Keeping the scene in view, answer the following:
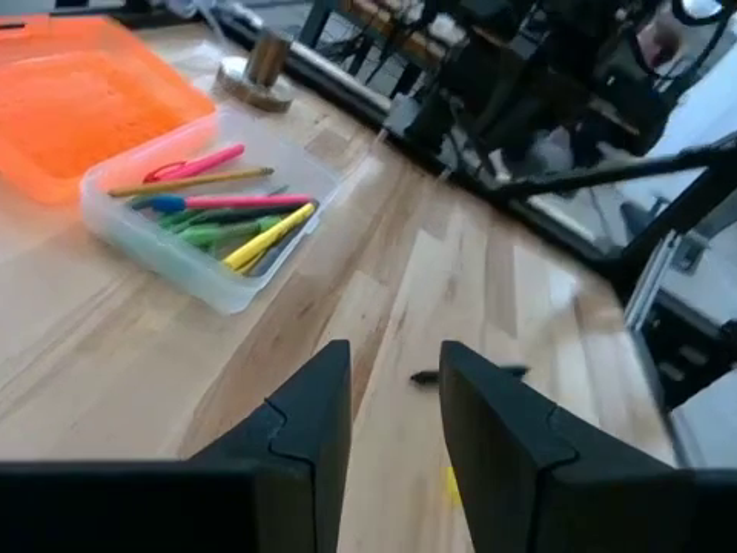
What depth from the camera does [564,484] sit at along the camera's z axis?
0.182ft

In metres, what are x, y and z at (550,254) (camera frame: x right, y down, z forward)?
(0.264, -0.032, 0.729)

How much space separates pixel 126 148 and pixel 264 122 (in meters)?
0.21

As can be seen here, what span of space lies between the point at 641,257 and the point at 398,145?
0.39m

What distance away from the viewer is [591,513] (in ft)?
0.17

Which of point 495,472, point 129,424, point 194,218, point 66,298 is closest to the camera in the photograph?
point 495,472

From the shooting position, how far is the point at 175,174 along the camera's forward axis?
0.39 m

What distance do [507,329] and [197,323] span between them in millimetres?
316

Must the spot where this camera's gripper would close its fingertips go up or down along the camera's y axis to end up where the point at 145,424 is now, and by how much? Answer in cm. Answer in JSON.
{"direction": "down", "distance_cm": 5.5}

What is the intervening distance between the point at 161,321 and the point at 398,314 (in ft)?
0.66

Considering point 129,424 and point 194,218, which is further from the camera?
point 194,218

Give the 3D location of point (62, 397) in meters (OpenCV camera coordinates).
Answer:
(-0.149, 0.059, 0.236)

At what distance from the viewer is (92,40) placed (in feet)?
1.44

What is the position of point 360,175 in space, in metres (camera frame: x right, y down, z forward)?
(-0.011, -0.120, 0.596)

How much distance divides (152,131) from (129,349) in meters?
0.24

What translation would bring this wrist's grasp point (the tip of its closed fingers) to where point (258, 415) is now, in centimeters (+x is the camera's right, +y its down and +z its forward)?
(-2.3, 0.0, -3.9)

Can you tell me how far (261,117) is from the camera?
1.899ft

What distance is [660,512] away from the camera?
0.04 metres

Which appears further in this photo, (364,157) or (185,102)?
(364,157)

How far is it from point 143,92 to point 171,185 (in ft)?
0.48

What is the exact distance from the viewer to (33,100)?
0.37 m

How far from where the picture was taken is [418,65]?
161.7 centimetres

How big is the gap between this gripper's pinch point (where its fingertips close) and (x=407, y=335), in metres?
0.31

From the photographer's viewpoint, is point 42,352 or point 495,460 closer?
point 495,460

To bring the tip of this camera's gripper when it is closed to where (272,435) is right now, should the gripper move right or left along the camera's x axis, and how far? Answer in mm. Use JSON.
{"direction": "left", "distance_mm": 20}

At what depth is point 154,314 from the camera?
0.30 m

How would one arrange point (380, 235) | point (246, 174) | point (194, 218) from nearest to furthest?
point (194, 218) → point (246, 174) → point (380, 235)
